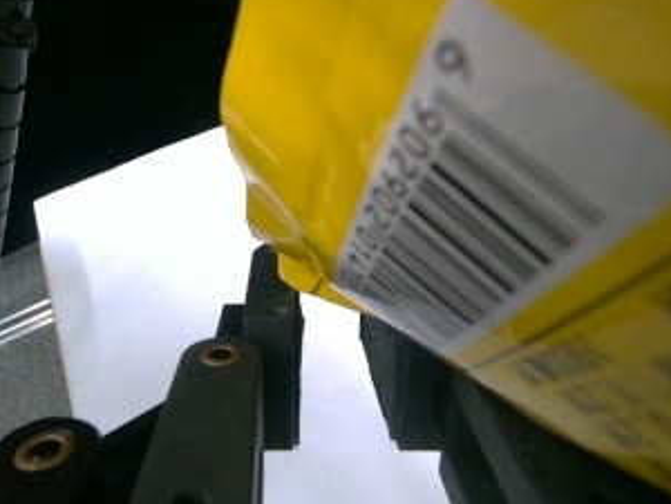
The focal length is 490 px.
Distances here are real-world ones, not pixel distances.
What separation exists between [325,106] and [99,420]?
0.22 m

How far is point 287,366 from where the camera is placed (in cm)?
8.3

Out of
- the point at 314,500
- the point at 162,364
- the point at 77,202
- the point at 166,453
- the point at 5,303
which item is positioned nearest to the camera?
the point at 166,453

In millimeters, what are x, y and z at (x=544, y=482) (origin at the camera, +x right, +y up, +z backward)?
(23, -26, -56)

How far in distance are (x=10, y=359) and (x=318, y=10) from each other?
1.27 metres

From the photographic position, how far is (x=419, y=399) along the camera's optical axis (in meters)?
0.09

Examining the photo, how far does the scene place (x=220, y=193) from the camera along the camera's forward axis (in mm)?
333

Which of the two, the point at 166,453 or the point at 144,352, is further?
the point at 144,352

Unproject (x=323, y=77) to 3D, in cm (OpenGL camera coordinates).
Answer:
(-0.2, 2.4, -6.8)

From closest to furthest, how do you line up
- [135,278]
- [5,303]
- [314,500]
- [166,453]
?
[166,453] < [314,500] < [135,278] < [5,303]

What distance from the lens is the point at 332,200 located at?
7.8 centimetres

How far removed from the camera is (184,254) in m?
0.30

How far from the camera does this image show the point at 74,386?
0.24 metres

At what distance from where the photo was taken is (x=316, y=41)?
6.6 centimetres

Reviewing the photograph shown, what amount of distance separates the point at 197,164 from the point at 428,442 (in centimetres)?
31.3

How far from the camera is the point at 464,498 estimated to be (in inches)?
3.00

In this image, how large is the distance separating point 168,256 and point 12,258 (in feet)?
4.17

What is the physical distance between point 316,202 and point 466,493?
5.1 centimetres

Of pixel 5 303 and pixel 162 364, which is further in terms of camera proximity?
pixel 5 303

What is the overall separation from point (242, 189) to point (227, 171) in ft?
0.08

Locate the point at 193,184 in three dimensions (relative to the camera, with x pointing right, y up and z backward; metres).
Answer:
(-0.103, 0.049, -0.344)

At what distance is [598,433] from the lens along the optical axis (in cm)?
5.8

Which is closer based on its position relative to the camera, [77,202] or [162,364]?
[162,364]
